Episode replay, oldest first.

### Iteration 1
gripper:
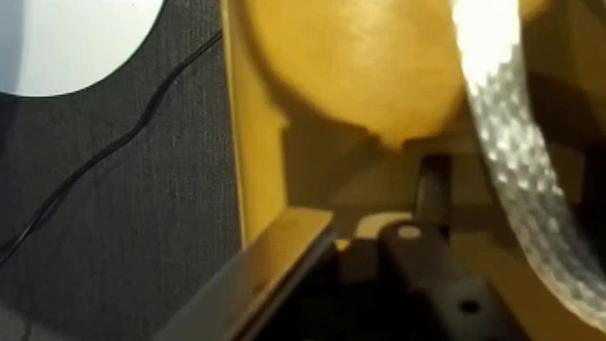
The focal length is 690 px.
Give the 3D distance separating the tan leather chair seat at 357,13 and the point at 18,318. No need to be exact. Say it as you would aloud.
One hundred forty-two centimetres.
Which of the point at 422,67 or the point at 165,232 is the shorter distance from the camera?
The point at 422,67.

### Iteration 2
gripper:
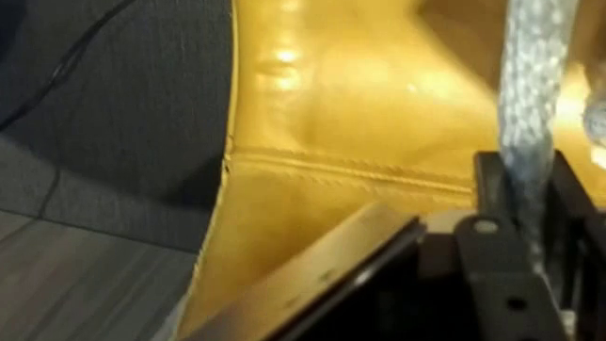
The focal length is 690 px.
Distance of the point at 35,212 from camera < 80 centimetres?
No.
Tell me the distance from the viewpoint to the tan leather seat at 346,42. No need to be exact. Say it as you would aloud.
Thirty-five centimetres.
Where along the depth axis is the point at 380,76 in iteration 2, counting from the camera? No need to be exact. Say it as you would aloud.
Thirty-five centimetres.

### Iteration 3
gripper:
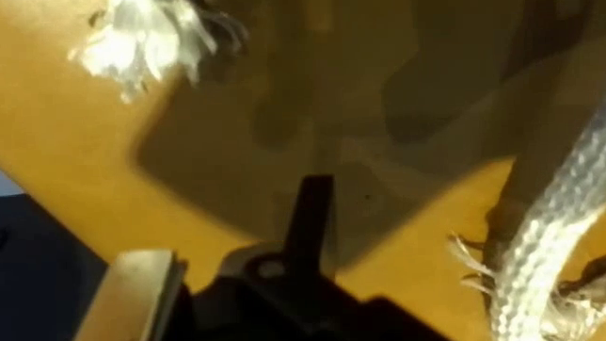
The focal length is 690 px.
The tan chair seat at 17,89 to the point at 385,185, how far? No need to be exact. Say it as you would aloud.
Ten centimetres.
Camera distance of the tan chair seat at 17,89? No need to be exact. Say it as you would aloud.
Eighteen centimetres.
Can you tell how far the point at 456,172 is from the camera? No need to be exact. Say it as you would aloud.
Eighteen centimetres.

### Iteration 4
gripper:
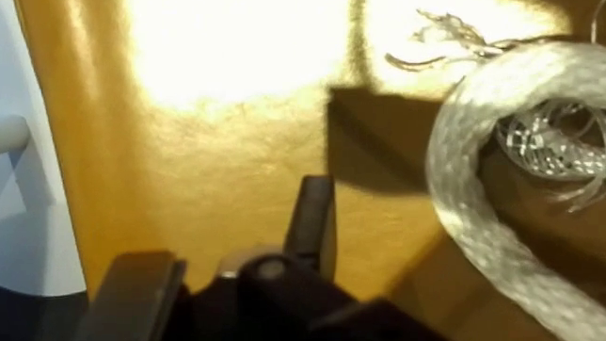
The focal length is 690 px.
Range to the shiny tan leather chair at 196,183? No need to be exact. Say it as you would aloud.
Twenty-six centimetres.
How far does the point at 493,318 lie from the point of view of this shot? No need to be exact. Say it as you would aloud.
Twenty-four centimetres.
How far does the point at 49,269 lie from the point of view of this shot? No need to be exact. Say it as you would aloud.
One hundred thirty-three centimetres.
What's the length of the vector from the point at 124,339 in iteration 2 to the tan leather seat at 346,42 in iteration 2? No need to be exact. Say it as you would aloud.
One hundred fourteen centimetres.

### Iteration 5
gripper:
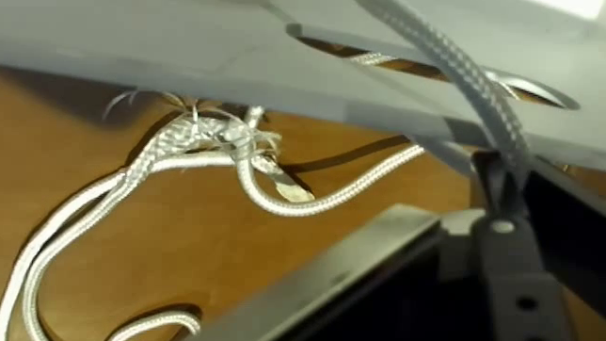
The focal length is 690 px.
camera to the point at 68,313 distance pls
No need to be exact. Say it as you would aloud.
Thirty-seven centimetres.
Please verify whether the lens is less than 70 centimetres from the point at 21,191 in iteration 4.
No.

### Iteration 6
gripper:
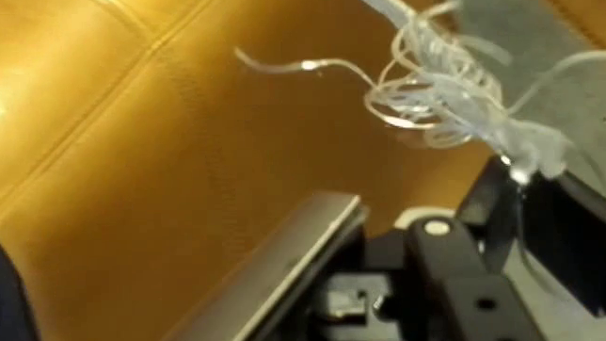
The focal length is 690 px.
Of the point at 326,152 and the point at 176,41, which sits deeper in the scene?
The point at 176,41.
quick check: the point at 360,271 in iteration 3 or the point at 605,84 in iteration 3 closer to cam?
The point at 605,84 in iteration 3.
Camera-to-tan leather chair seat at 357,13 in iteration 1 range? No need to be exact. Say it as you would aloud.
Sixteen centimetres.
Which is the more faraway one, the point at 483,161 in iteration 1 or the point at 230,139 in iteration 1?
The point at 230,139 in iteration 1.
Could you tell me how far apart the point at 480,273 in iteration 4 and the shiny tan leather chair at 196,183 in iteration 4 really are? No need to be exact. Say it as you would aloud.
Eleven centimetres.
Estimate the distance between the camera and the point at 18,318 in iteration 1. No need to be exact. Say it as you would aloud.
One hundred forty-four centimetres.
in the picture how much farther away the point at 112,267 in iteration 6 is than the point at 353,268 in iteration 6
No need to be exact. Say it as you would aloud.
Thirty-nine centimetres.
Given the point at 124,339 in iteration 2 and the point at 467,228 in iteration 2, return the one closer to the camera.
The point at 467,228 in iteration 2.
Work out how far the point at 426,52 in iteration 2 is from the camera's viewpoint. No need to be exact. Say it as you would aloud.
Thirty-four centimetres.
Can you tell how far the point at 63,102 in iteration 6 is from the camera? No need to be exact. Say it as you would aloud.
Fifty-four centimetres.
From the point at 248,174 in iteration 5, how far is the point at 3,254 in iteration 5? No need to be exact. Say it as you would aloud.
Twelve centimetres.
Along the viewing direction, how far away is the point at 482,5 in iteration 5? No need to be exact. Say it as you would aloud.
Thirty-two centimetres.
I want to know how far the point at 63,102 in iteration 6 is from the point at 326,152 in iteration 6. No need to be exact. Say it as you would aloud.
Twenty-four centimetres.
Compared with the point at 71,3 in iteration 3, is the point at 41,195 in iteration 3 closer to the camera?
No.
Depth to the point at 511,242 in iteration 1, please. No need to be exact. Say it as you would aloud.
Seventeen centimetres.
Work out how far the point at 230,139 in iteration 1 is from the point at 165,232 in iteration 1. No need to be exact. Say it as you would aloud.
Twenty-three centimetres.
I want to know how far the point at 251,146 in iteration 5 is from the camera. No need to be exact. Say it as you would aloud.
Thirty-three centimetres.
